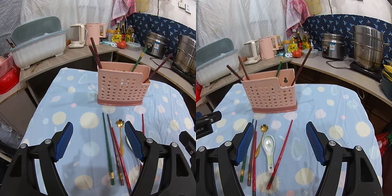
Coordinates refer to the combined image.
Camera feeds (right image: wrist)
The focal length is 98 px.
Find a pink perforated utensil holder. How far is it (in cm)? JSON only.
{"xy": [270, 96], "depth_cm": 34.2}
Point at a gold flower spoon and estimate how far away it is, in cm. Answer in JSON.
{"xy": [262, 135], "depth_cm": 30.4}
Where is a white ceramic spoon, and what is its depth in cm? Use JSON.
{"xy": [269, 148], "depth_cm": 25.8}
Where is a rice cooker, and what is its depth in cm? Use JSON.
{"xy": [333, 46], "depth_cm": 69.9}
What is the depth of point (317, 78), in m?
0.78
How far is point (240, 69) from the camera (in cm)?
77.0
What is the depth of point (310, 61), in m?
0.79
